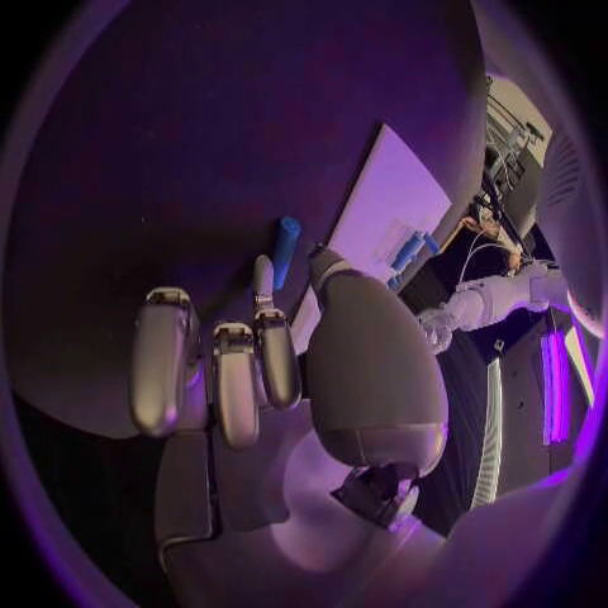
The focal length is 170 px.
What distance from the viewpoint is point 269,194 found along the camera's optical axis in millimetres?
94

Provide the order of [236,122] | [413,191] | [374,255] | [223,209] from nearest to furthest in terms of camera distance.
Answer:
[236,122] < [223,209] < [413,191] < [374,255]

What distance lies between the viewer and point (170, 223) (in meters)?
0.07

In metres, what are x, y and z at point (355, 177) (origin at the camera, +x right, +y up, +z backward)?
(0.044, 0.080, -0.118)

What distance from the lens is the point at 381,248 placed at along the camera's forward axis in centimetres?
22.8

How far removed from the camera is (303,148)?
0.272 ft

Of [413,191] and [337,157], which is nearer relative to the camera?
[337,157]

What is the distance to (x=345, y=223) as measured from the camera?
0.15m

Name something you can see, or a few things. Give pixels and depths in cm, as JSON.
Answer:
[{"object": "short blue peg", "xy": [284, 251], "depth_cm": 11.9}]

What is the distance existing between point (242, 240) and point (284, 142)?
56 millimetres

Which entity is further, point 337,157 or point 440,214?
point 440,214

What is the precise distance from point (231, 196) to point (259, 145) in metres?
0.03

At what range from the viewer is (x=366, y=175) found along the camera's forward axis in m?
0.12

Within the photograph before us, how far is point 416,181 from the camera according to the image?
15.9 cm

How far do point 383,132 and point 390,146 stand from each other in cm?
2.0

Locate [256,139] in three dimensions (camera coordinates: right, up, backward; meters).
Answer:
(-0.022, 0.064, -0.067)

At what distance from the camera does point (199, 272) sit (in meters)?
0.10

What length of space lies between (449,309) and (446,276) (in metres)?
2.57
